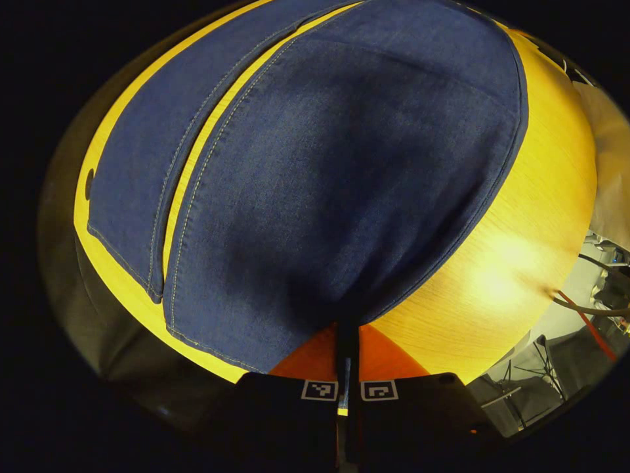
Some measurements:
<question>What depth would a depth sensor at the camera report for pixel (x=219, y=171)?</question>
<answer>about 12.9 centimetres</answer>
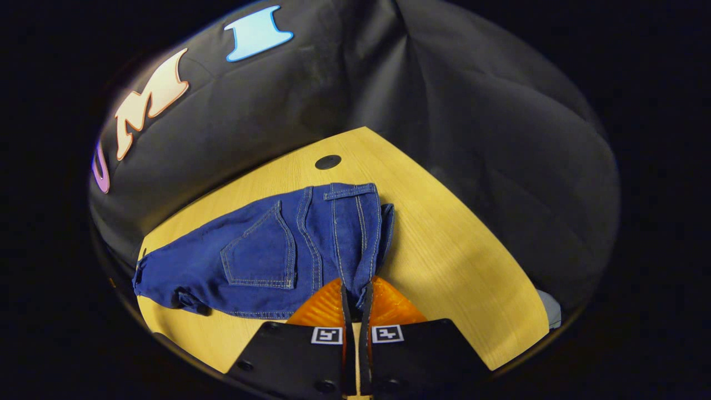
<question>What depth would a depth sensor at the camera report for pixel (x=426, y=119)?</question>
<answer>about 52.1 centimetres</answer>
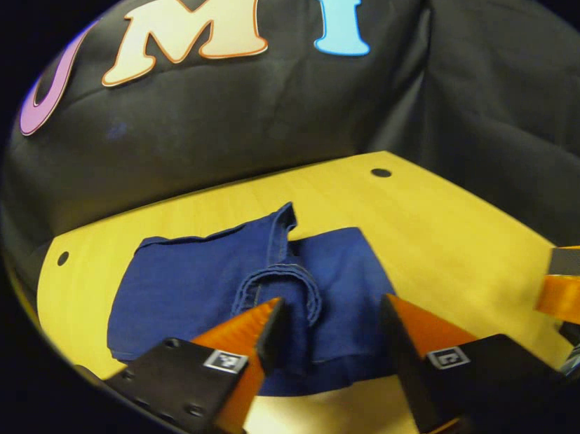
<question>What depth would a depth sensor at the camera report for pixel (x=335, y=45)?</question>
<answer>about 30.7 centimetres</answer>
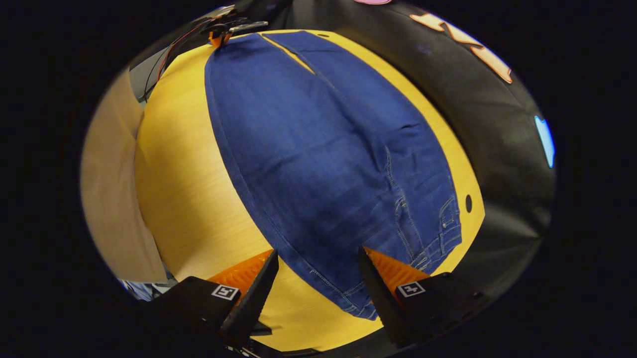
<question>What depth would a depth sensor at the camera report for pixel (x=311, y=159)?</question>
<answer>about 21.0 centimetres</answer>
